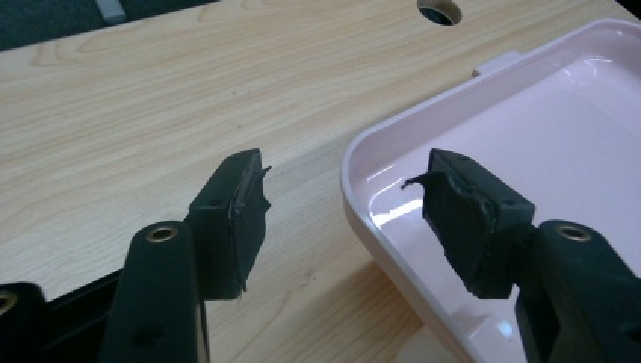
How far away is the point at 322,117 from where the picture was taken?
9.92 inches

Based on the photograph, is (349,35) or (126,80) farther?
(349,35)

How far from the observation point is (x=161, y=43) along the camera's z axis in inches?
10.13

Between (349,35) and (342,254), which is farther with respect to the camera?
(349,35)

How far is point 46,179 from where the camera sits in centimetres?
19.7

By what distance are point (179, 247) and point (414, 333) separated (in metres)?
0.170

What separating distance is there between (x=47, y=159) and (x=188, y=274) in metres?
0.204

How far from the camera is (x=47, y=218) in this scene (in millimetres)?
187

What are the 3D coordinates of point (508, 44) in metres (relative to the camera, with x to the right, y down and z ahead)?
(0.192, -0.140, 0.333)

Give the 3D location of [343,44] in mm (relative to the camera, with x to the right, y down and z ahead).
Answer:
(21, -122, 291)

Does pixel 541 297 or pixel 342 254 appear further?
pixel 342 254

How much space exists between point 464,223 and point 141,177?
0.194 meters

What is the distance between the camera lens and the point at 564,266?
62 millimetres

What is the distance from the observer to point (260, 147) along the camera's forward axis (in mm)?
231

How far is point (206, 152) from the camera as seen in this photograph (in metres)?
0.223

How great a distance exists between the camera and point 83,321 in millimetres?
66

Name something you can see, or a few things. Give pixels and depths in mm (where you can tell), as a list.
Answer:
- bare wooden table (151, 97): 234 mm
- pink lid (529, 152)

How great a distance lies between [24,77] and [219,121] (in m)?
0.135
